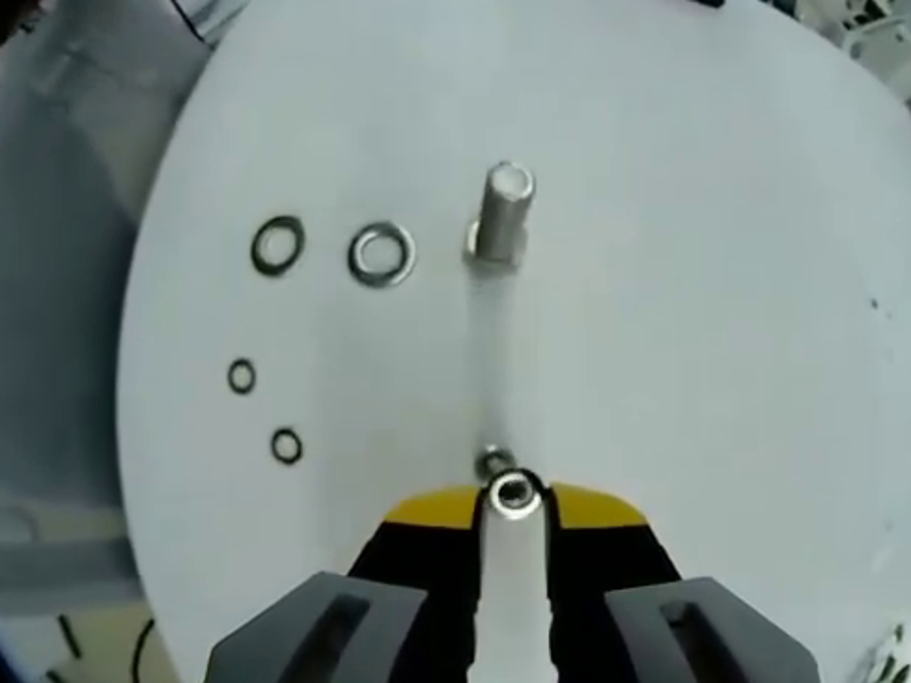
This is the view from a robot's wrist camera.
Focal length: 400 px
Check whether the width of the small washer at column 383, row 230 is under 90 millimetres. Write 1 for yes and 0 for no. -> 1
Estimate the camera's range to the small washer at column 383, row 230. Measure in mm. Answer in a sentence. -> The camera depth at the small washer at column 383, row 230 is 199 millimetres.
